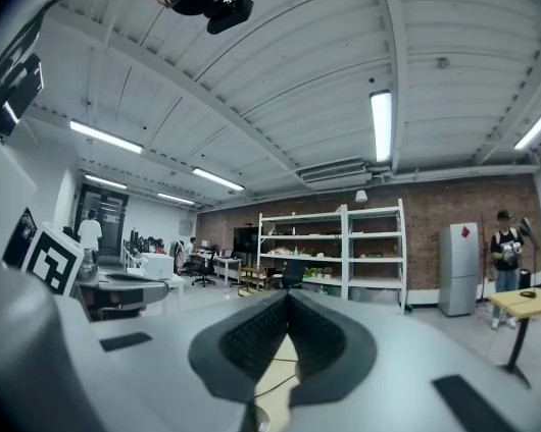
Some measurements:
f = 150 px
- camera range to point [220, 248] (feet): 16.7
- camera-to-point [226, 200] distance (feet): 17.8
- depth reading for point [309, 264] (feet): 10.4
- nearer the camera, point [255, 202] or point [316, 199]: point [316, 199]
- point [202, 260] depth from viewpoint (feet): 15.3
- lens-to-point [288, 234] distance (feet): 10.6
